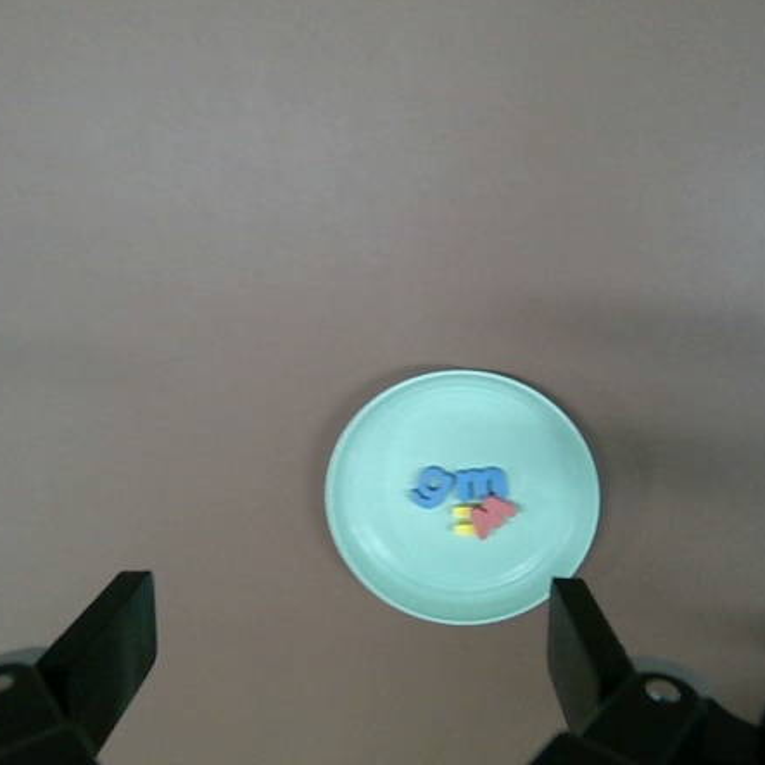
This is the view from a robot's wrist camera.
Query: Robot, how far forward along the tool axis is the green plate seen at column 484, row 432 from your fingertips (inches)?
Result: 13.3 in
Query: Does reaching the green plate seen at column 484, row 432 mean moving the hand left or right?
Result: right
